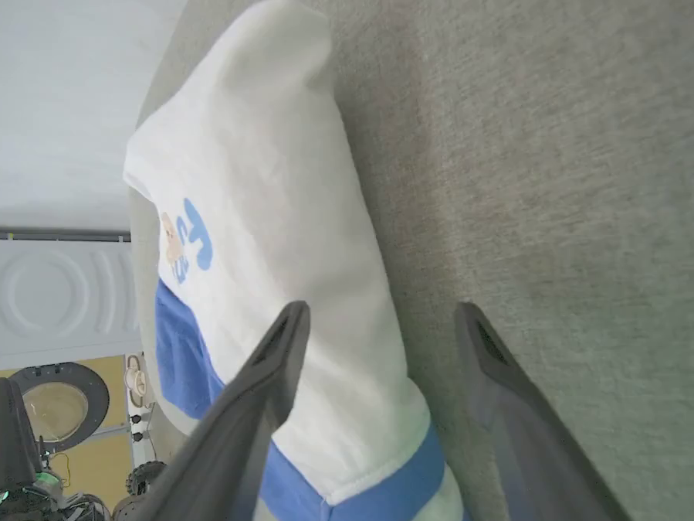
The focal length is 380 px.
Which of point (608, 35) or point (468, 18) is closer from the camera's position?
point (608, 35)

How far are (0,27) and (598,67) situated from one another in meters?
0.79

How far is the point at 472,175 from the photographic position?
0.12m

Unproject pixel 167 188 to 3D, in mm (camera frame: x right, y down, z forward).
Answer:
(-73, -29, 163)

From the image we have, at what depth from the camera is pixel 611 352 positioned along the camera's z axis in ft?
0.30

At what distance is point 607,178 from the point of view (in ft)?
0.29

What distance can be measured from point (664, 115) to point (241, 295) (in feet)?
0.44

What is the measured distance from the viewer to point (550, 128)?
9.8 centimetres

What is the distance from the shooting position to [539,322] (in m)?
0.10

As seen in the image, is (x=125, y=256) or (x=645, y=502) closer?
(x=645, y=502)

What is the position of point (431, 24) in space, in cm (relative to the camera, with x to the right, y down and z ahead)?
(2.9, -8.2, 13.0)

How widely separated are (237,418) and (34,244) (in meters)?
1.76

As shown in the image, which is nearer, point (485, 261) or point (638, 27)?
point (638, 27)

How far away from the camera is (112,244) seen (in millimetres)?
1568

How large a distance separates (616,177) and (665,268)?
0.081 ft

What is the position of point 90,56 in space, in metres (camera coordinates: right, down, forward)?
(-0.420, -0.335, 0.650)

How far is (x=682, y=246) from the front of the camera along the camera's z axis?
0.257 feet

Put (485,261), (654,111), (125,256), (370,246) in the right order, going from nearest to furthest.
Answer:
(654,111)
(485,261)
(370,246)
(125,256)

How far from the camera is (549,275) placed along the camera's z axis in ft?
0.33

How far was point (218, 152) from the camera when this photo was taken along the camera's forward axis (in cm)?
13.5

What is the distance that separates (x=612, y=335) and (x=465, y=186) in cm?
5.8

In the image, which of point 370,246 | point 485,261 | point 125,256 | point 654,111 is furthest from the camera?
point 125,256
